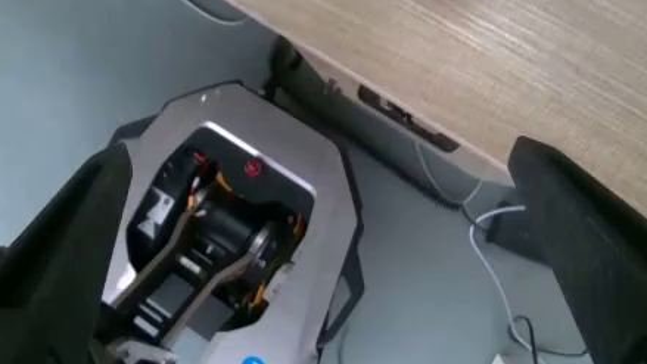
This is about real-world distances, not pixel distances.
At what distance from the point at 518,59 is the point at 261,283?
75.6cm

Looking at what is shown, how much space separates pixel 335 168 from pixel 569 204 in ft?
2.470

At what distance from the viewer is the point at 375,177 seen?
107.0cm

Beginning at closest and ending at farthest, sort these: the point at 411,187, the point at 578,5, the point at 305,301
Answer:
the point at 578,5 → the point at 305,301 → the point at 411,187

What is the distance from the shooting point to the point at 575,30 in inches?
13.60

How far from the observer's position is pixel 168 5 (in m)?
1.111

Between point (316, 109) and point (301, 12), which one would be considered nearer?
point (301, 12)

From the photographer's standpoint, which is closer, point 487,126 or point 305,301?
point 487,126

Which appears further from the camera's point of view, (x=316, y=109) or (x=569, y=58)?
(x=316, y=109)

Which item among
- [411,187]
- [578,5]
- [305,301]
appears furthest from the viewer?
[411,187]

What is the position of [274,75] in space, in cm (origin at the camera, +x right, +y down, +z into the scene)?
(-11.3, -24.1, 108.6)

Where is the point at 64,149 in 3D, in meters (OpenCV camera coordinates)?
(-0.649, -0.081, 1.143)

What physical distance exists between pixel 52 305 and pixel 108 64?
1203 millimetres

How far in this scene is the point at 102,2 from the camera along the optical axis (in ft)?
3.705

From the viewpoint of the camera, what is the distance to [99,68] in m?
1.133

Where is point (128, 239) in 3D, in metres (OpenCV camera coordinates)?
(-0.386, 0.114, 0.920)

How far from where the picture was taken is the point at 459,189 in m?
1.058

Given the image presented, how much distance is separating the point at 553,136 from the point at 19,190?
1.236 meters

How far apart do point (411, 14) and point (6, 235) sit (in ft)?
4.030

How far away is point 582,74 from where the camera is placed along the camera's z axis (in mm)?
347

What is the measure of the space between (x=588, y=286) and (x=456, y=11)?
0.299 meters

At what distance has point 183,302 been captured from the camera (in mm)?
831

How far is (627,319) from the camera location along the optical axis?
3.34 inches
